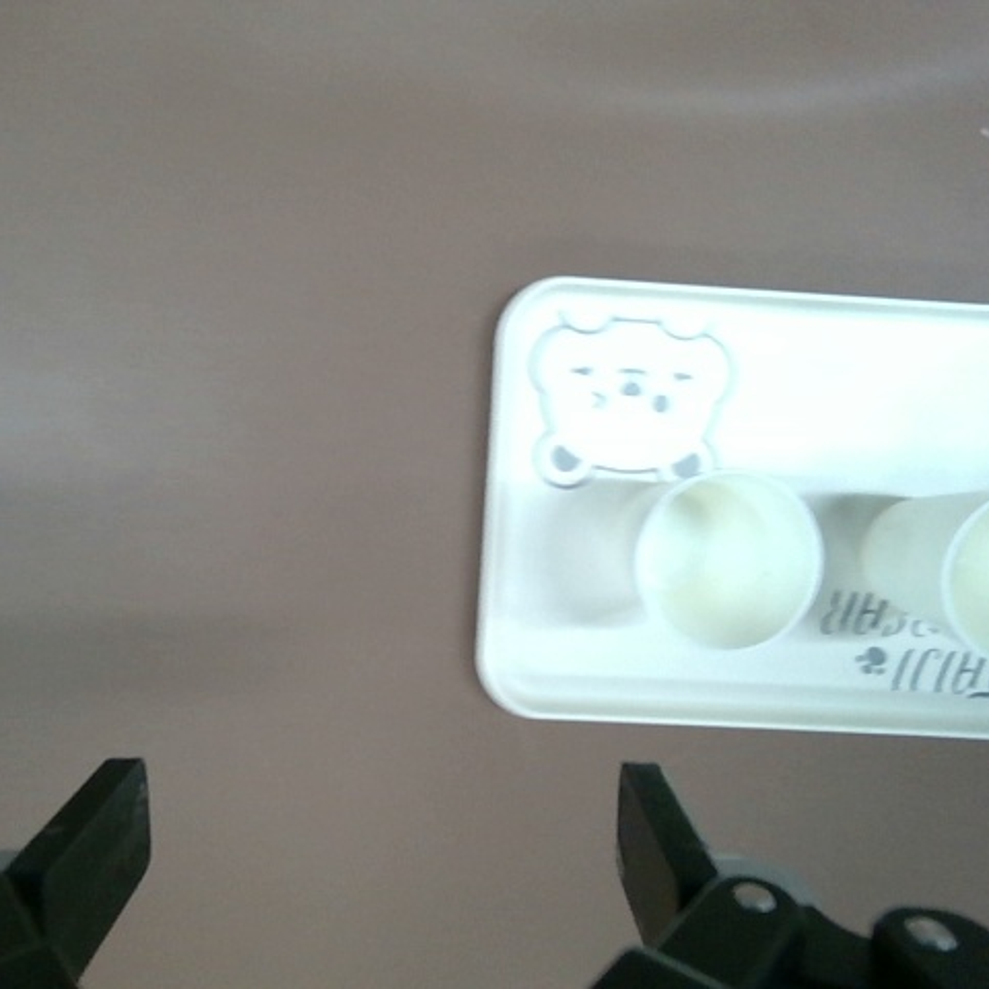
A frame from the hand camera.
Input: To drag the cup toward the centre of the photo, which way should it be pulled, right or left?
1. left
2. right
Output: 1
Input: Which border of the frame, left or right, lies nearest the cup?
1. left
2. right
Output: 2
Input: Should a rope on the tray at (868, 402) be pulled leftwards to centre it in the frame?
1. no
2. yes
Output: 2
